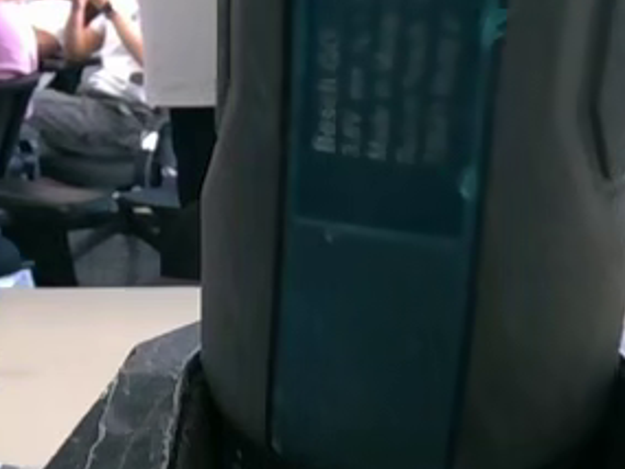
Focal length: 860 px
Operator: Checking: how far is the spot at pixel (402, 275) from my camera right now? Roughly is fine. Say it as you would aloud.
Robot: six centimetres
Operator: What distance is the spot at pixel (514, 415) from the camera at? Roughly is fine. Say it as you would aloud.
Robot: seven centimetres
Operator: What's the distance to the spot at pixel (373, 145) from the camera position? Roughly is fine. Say it as you would aloud.
Robot: six centimetres
